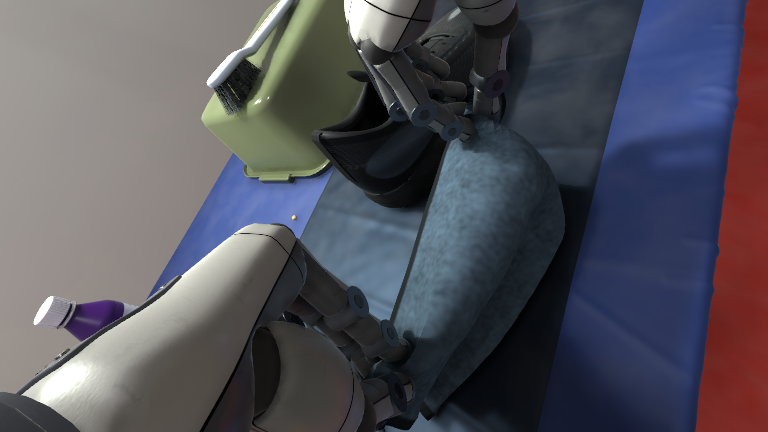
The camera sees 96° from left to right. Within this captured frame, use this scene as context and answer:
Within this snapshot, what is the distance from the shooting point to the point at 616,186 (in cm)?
26.3

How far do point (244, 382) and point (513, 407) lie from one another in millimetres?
215

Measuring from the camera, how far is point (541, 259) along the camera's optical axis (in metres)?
0.246

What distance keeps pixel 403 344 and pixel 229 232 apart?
0.461 m

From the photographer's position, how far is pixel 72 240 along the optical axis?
866 mm

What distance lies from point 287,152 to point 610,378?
0.424 metres

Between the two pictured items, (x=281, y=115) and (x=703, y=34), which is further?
(x=281, y=115)

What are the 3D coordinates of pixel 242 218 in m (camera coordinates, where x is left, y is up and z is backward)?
(0.225, -0.004, -0.555)

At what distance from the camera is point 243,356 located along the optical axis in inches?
3.20

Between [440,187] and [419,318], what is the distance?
0.090 metres

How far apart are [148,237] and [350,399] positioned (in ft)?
3.615

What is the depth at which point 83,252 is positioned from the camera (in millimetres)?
885

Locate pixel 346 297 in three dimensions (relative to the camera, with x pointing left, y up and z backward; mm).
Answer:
(16, -36, -153)

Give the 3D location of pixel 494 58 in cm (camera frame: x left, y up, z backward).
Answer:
(-5.9, 8.4, -18.6)

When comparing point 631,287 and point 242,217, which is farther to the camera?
point 242,217

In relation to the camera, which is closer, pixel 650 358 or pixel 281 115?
pixel 650 358

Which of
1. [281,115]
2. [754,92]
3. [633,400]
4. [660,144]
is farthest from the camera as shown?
[754,92]

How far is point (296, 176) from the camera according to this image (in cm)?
50.2

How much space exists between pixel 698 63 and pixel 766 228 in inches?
16.18

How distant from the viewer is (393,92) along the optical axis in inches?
7.42

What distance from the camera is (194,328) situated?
7.7cm

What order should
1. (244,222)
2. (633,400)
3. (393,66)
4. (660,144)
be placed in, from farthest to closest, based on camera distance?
1. (244,222)
2. (660,144)
3. (633,400)
4. (393,66)

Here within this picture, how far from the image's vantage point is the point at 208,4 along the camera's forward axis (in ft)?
3.400
